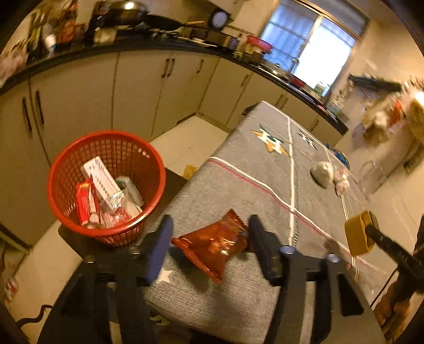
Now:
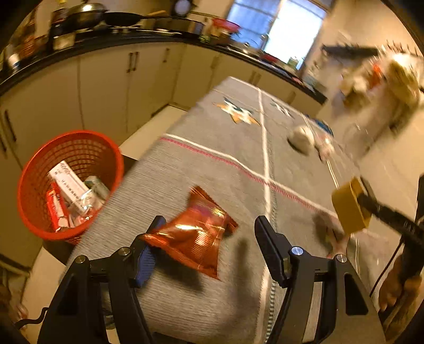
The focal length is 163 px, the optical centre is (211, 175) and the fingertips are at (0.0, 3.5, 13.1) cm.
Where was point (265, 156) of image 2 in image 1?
[292, 187]
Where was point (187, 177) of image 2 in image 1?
[232, 199]
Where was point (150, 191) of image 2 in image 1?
[203, 208]
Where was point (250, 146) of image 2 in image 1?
[280, 176]
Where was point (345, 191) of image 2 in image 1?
[355, 221]
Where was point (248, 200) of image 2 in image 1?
[278, 225]
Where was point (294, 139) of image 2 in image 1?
[317, 172]
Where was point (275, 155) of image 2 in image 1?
[299, 186]
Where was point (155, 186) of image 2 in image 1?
[207, 204]
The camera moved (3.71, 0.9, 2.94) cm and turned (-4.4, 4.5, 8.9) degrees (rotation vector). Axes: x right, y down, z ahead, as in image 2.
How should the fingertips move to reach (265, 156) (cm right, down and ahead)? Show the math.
In image 1: (292, 187)
Lens distortion: too large to triangulate
Depth ≈ 24.1 cm
Right of the camera ≈ 8.4 cm
Down from the camera ≈ -2.9 cm
From the fingertips = (right, down, depth) - fingertips = (8.4, -2.9, 24.1) - (0.0, 3.5, 13.1) = (8.4, -6.4, 11.0) cm
Would the fingertips close on that exact spot? no
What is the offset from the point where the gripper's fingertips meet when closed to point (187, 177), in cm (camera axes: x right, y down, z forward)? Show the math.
In image 1: (232, 199)
Lens distortion: small
Corrected for the turn = (232, 199) rotated by (4.4, -4.5, -8.9) degrees = (221, 184)
Disparity in x = 221 - 187 = 34 px
Pixels from centre = 221 - 211 = 10 px
Depth = (focal length · move right - pixels from centre · move ahead) / disparity = (163 · 3.71 - 10 · 2.94) / 34 = (604.73 - 29.4) / 34 = 575.33 / 34 = 16.9 cm
Right of the camera = (x - centre x) · depth / focal length = (187 - 211) · 16.9 / 163 = -2.5 cm
Down from the camera = (y - centre y) · depth / focal length = (177 - 175) · 16.9 / 163 = 0.2 cm
From the fingertips = (right, down, depth) - fingertips = (-2.5, 0.2, 16.9) - (0.0, 3.5, 13.1) = (-2.5, -3.3, 3.8) cm
Would the fingertips close on that exact spot? no
